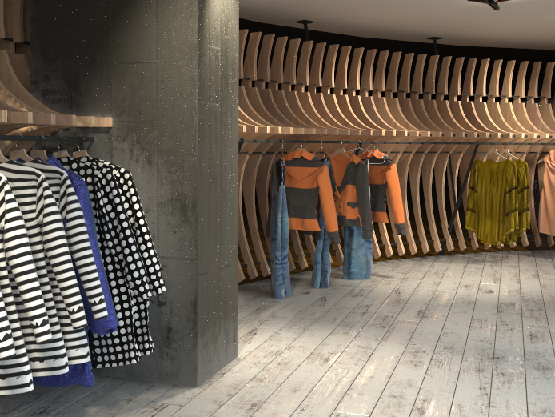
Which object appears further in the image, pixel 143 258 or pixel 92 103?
pixel 92 103

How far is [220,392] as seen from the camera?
159 inches

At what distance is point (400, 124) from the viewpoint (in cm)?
846

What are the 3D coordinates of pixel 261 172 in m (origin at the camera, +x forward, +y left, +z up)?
(7.36, 0.17, 0.37)

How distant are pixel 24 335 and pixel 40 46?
71.9 inches

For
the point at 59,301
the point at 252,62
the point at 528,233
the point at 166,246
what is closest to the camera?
the point at 59,301

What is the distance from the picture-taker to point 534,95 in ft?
30.9

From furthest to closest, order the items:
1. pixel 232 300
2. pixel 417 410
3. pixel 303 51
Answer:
pixel 303 51 → pixel 232 300 → pixel 417 410

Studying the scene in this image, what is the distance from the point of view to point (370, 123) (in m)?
8.03

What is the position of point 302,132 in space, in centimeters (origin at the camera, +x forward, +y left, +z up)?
(651, -23, 70)

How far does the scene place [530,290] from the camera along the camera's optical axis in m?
6.92

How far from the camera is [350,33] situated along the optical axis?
345 inches

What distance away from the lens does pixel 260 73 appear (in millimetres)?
7280

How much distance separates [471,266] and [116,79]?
17.8 feet

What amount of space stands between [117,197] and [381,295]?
139 inches

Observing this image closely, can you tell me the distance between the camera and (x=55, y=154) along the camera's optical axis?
386 cm

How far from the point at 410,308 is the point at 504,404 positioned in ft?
7.39

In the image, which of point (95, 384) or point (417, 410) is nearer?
point (417, 410)

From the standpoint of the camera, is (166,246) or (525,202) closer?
(166,246)

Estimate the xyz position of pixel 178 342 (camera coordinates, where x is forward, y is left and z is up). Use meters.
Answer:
(4.12, 0.57, -0.77)

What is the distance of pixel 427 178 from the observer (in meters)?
8.97

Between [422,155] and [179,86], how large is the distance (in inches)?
208

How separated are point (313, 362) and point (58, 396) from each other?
158 cm
